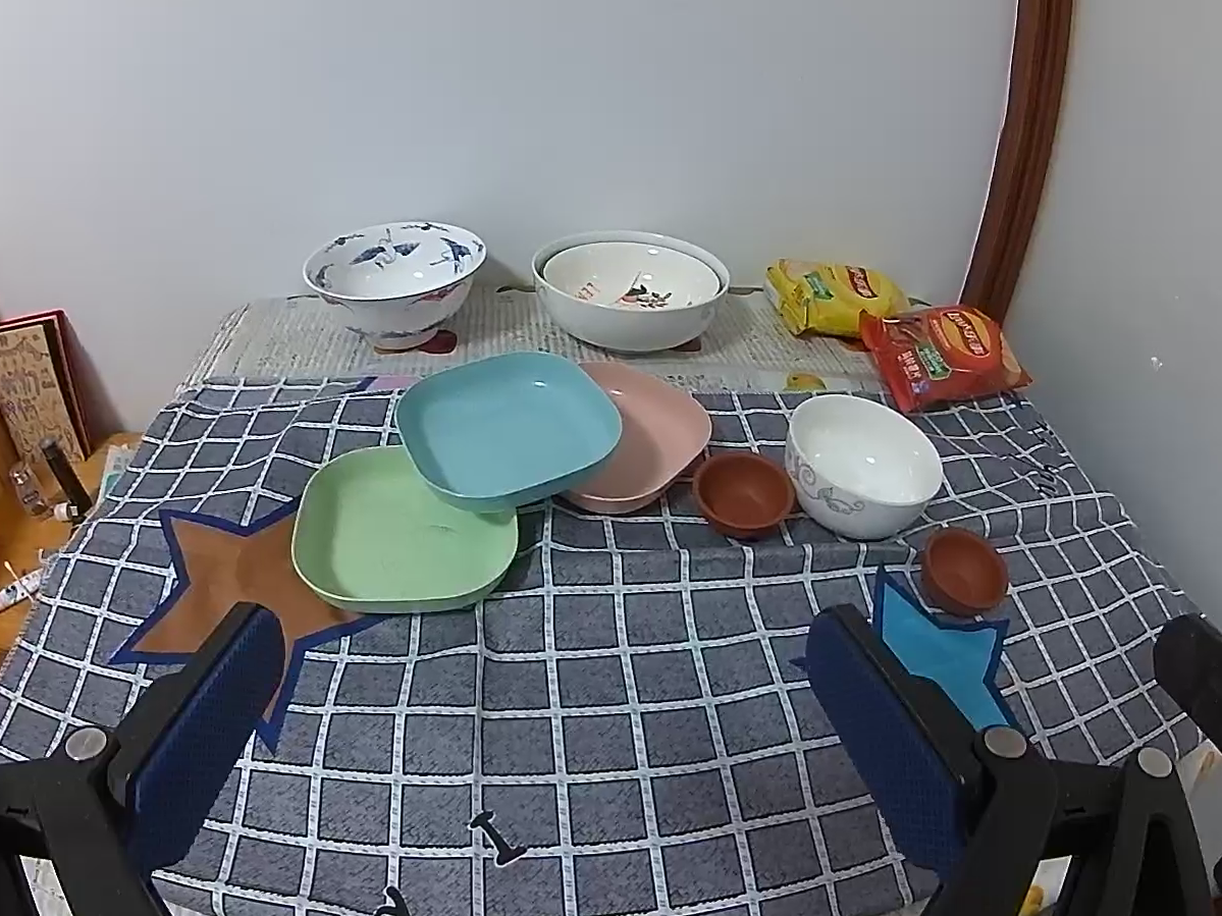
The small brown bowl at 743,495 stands 0.025 m high.
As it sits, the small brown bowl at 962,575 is 0.024 m tall.
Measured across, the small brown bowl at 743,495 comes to 0.069 m.
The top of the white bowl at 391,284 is 0.076 m above the tabletop.
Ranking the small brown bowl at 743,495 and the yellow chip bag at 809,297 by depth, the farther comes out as the yellow chip bag.
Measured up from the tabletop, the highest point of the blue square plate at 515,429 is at 0.054 m.
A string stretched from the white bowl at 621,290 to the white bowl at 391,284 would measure 0.252 m.
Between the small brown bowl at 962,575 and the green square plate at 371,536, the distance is 0.419 m.
